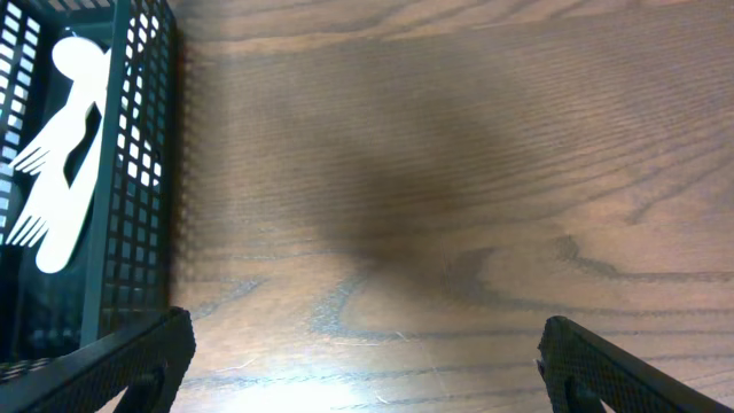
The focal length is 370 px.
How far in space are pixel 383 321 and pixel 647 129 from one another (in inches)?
9.62

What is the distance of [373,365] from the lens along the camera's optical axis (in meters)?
0.24

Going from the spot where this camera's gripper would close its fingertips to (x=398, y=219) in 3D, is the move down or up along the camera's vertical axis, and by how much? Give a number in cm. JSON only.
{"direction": "up", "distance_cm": 2.4}

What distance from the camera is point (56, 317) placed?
249 mm

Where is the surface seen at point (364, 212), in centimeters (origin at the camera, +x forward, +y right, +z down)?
(26.8, 0.0, 0.6)

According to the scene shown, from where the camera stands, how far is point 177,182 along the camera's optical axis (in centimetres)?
27.8

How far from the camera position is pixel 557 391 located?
8.7 centimetres

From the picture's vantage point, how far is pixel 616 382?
0.07 metres

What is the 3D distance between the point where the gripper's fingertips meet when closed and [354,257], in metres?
0.16

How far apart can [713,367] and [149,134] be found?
394mm

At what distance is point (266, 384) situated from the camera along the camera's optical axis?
9.37 inches

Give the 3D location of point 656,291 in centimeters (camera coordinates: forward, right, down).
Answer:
(24.6, 19.6, 5.8)

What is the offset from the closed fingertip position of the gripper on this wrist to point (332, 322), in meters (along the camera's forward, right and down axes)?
(0.153, -0.021, 0.044)

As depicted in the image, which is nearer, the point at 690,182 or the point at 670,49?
the point at 690,182

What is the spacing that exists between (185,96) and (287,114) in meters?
0.09

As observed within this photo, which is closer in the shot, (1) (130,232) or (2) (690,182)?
(1) (130,232)

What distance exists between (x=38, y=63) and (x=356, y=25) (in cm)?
25.0

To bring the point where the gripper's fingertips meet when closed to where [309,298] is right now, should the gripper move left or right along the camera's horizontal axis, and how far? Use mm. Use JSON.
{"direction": "left", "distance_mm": 37}

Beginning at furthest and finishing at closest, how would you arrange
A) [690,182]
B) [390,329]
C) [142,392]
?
[690,182], [390,329], [142,392]

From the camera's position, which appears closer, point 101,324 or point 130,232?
point 101,324

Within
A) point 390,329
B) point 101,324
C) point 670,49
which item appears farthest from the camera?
point 670,49

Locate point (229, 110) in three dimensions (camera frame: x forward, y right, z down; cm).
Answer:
(29.4, -10.6, -7.4)

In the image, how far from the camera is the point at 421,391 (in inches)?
9.21

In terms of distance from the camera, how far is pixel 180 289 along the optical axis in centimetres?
25.6

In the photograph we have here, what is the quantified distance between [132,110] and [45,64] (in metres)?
0.13

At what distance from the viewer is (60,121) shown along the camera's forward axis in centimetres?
27.2

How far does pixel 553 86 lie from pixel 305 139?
0.20 metres
